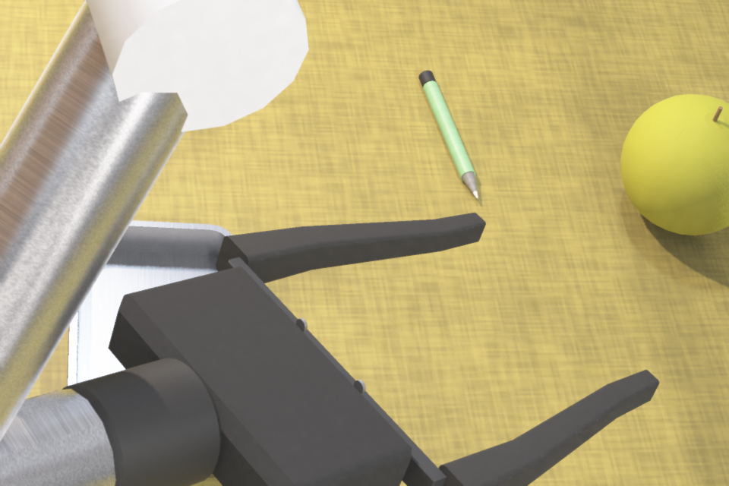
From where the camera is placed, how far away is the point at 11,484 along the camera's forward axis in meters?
0.48

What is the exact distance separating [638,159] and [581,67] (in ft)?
0.43

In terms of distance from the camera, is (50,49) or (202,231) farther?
(50,49)

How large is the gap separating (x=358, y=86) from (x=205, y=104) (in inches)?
21.95

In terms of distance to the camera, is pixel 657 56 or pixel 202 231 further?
pixel 657 56

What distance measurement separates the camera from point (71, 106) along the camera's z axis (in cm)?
44.4

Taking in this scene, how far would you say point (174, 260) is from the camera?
2.942ft

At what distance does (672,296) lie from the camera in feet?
3.11

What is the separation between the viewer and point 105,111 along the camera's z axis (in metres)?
0.44

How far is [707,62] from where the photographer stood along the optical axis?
3.540 feet

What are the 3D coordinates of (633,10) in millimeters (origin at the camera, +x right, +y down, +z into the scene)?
(177, -153, 1098)

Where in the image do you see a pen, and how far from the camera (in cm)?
(449, 130), 98.7 cm

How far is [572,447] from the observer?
0.60 metres

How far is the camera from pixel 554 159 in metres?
1.00

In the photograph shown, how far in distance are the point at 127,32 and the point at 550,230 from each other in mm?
565

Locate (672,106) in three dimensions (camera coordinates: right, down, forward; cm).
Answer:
(17.4, -7.7, 94.5)

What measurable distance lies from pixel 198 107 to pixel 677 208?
0.53 meters

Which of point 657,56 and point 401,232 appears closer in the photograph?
point 401,232
